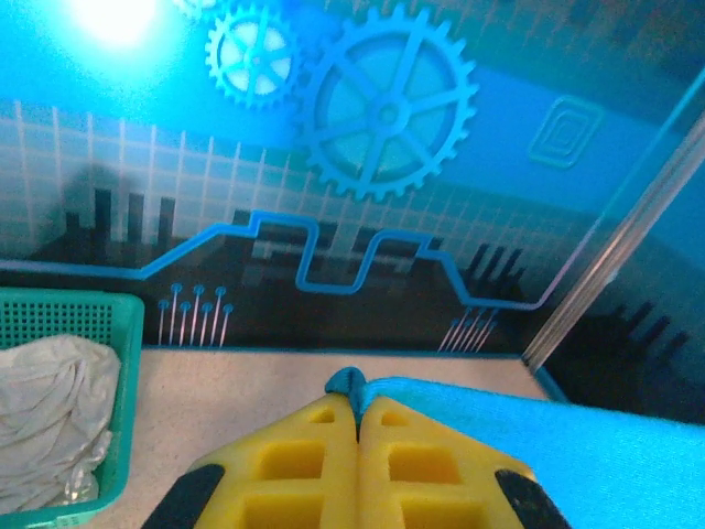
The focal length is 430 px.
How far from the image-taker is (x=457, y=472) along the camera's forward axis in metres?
0.06

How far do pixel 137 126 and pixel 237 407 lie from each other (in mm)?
463

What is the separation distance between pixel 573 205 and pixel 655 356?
343 mm

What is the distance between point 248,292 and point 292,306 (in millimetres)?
92

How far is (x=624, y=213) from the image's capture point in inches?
34.99

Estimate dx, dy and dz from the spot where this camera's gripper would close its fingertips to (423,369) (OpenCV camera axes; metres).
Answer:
(0.155, 0.198, 0.847)

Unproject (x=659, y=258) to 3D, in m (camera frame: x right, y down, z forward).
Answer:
(0.620, -0.011, 0.857)

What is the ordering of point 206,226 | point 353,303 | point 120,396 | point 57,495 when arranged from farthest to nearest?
point 353,303 → point 206,226 → point 120,396 → point 57,495

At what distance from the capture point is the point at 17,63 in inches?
19.31

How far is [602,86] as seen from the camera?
70.1 centimetres

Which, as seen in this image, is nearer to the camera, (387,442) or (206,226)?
(387,442)

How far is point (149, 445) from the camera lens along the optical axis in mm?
627

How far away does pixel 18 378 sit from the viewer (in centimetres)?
60.2

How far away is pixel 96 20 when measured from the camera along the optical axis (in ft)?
1.59

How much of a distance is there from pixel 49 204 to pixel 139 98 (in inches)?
8.05

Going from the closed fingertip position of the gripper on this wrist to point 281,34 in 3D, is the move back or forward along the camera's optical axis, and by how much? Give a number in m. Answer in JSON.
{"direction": "forward", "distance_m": 0.449}

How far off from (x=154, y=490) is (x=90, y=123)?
49.6cm

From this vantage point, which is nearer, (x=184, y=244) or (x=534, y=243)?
(x=184, y=244)

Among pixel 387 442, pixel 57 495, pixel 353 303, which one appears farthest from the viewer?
pixel 353 303

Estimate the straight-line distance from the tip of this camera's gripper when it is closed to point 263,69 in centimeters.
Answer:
56.4

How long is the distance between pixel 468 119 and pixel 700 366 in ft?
2.04

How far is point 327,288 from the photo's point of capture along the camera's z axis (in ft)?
2.69

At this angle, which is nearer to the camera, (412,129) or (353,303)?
(412,129)

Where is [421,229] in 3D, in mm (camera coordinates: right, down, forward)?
(127, -63, 793)

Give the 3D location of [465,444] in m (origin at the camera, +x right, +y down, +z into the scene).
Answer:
(0.018, 0.030, 0.070)

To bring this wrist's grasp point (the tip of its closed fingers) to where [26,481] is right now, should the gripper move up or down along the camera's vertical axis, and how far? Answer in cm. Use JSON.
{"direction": "down", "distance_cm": 23.3}

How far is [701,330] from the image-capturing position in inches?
30.65
